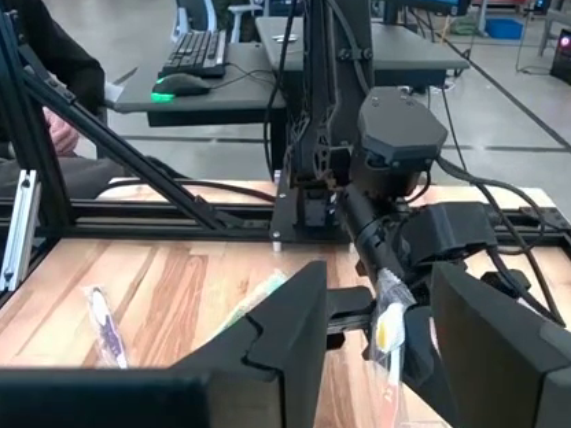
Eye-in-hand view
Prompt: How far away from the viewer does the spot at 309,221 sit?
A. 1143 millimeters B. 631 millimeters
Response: B

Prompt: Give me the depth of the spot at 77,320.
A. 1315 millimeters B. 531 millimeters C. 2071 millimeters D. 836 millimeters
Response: B

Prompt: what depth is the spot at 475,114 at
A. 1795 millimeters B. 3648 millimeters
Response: B

